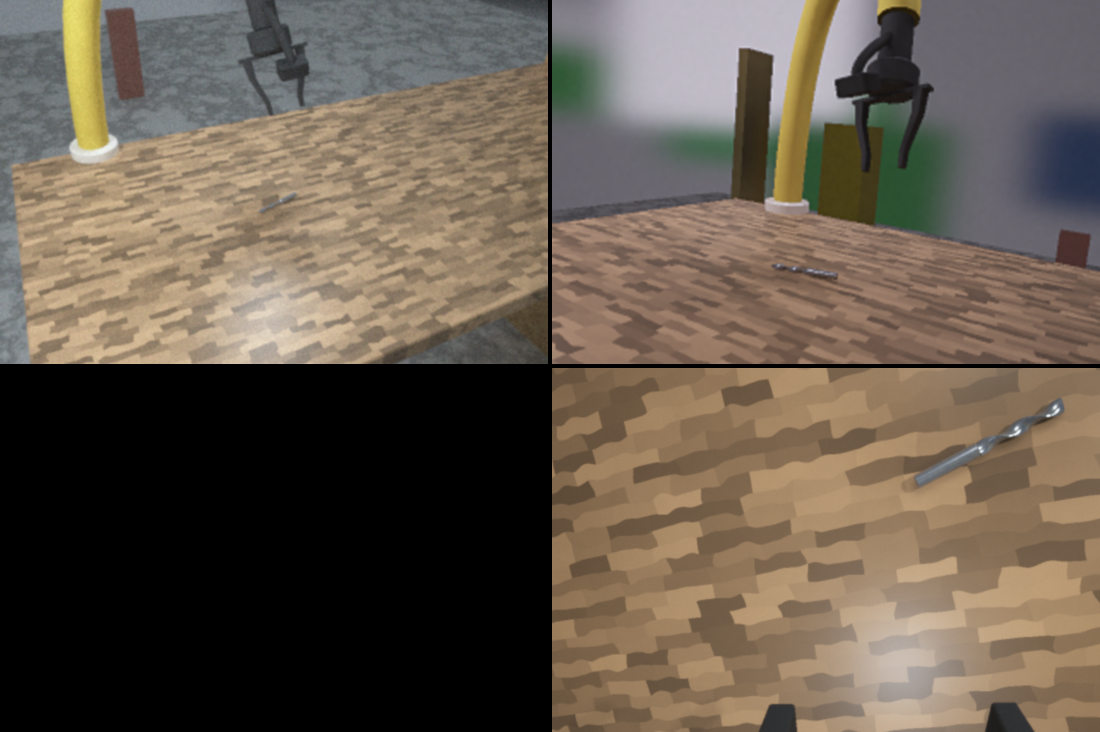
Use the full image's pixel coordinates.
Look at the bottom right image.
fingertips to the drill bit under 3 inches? No.
